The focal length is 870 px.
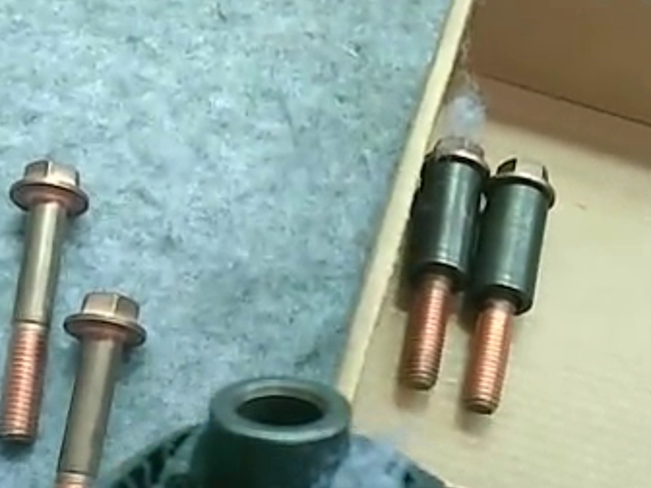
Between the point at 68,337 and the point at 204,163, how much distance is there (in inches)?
2.61

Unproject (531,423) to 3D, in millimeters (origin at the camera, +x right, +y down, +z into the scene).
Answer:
(55, 48, 231)

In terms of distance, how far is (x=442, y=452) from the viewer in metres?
0.224

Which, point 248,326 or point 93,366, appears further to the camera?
point 248,326

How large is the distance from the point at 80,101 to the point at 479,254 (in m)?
0.127

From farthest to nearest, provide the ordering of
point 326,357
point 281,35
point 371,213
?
point 281,35 > point 371,213 > point 326,357

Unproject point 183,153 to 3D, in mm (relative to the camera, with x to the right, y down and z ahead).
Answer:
(-42, -27, 261)

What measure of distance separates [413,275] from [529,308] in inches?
1.45

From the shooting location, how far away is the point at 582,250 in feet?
0.857

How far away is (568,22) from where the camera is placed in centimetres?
26.2

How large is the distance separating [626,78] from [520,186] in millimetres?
59

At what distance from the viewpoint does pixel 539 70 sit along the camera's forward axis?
28.1 cm

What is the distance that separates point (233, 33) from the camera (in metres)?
0.287

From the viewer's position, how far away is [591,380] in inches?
9.45

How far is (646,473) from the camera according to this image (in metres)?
0.229

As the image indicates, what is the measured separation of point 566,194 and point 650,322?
0.047m

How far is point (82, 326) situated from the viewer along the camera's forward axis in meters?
0.217

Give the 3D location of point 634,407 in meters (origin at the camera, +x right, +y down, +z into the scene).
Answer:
(0.085, 0.045, 0.238)

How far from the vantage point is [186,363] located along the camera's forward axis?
0.229 meters

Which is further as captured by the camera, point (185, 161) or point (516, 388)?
point (185, 161)

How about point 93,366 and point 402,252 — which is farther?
point 402,252

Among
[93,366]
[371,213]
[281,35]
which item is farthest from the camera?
[281,35]

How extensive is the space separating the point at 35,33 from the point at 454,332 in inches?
6.24
